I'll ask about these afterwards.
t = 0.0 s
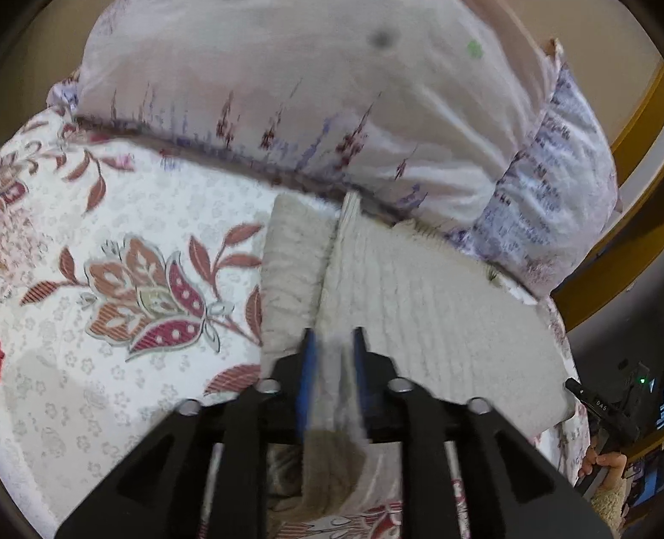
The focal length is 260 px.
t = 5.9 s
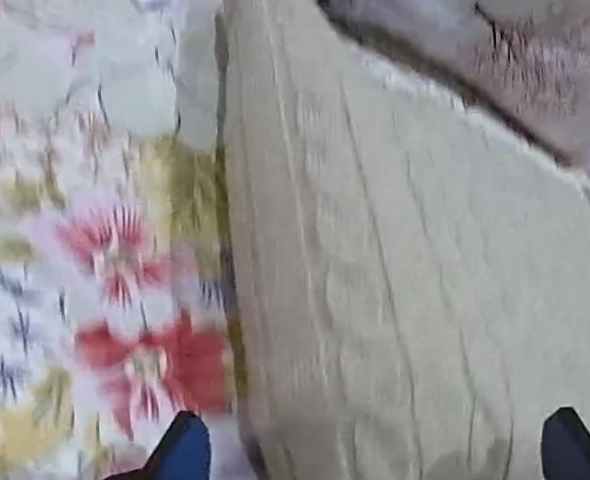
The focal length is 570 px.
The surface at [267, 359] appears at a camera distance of 14.3 cm.
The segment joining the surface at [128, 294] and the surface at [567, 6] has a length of 30.5 cm.
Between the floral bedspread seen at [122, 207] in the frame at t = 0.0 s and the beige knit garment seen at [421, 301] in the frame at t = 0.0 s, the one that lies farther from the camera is the beige knit garment.
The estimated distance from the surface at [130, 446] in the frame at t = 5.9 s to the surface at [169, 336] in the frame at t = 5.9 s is 3.3 cm.
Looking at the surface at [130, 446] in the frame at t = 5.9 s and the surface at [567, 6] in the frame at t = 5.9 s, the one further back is the surface at [567, 6] in the frame at t = 5.9 s.
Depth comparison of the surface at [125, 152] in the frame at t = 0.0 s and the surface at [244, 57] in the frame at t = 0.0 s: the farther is the surface at [125, 152] in the frame at t = 0.0 s.
